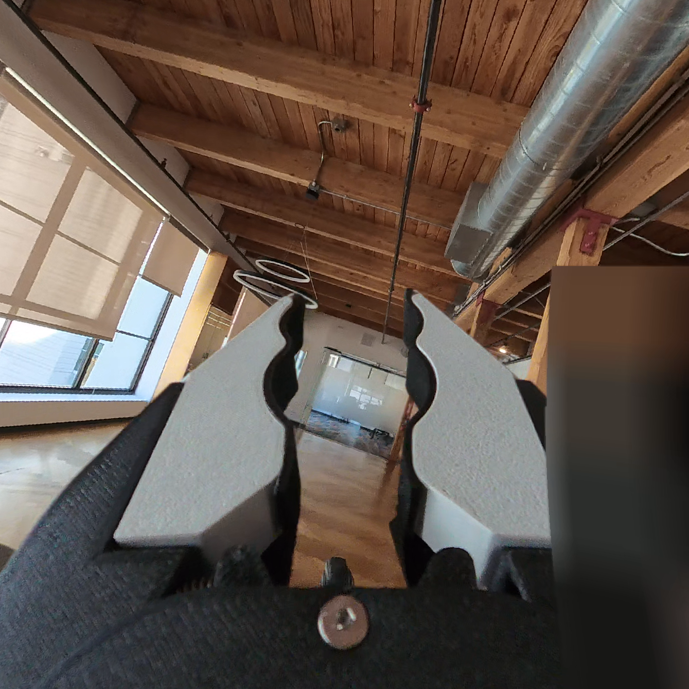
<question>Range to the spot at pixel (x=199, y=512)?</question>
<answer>I'd say 6.8 centimeters.</answer>
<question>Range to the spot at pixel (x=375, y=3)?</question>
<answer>I'd say 220.8 centimeters.</answer>
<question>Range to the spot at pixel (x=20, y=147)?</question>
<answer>I'd say 331.4 centimeters.</answer>
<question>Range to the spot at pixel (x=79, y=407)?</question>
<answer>I'd say 483.8 centimeters.</answer>
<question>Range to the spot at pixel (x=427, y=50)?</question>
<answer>I'd say 169.8 centimeters.</answer>
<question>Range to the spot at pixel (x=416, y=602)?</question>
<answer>I'd say 5.3 centimeters.</answer>
